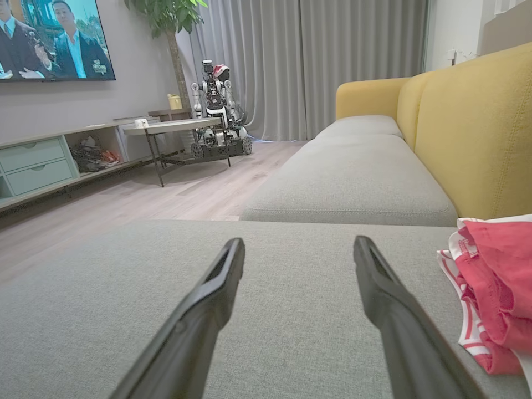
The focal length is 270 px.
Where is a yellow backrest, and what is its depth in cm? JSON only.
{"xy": [531, 132], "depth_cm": 47.0}
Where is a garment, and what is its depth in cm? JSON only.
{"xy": [93, 59], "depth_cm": 232.0}
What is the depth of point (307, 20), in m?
3.333
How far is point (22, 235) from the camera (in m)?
1.536
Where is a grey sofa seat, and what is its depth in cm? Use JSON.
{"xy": [354, 179], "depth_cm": 76.8}
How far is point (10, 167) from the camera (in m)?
1.608
